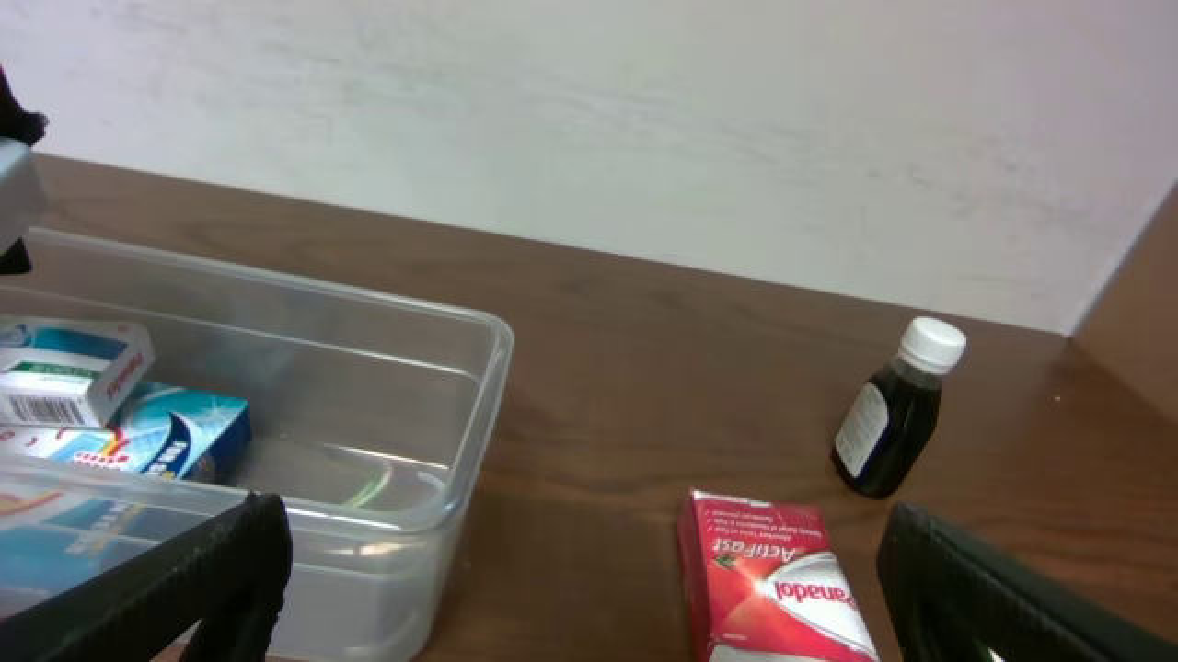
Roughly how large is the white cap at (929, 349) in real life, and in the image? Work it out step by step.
Real size ~ 2.9 cm
Opposite edges: (920, 369), (943, 323)
Size in the image = sqrt((943 - 920)**2 + (369 - 323)**2) = 51 px
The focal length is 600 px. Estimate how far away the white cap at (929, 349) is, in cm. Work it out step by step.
Distance = focal length * real size / size in the image = 600 * 2.9 / 51 = 34.1 cm
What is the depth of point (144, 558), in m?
0.072
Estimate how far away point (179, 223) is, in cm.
50.9
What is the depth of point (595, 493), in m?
0.331
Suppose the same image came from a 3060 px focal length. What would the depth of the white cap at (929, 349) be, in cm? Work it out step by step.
Distance = focal length * real size / size in the image = 3060 * 2.9 / 51 = 174.0 cm
